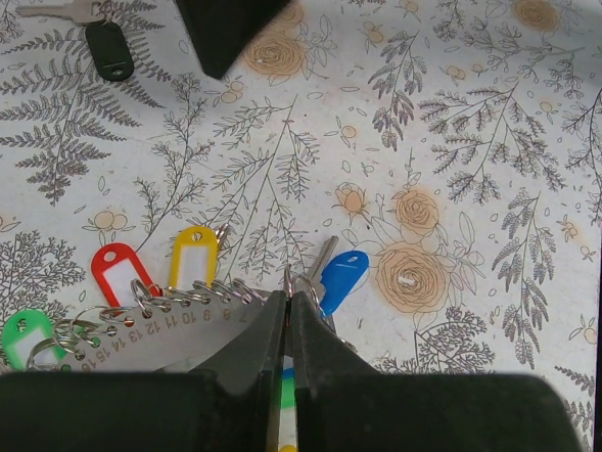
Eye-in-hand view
**Question:** how far in front of the tool tip is the black-tagged key at <104, 36>, along the approach
**Answer:** Around 7.0 inches

**Question:** how far till the fingertips are even with the green tag at <27, 327>
**Answer:** Around 0.2 inches

**Question:** How far must the arm move sideways so the gripper is aligned with the black-tagged key at <104, 36>?
**Answer:** 4.6 inches to the left

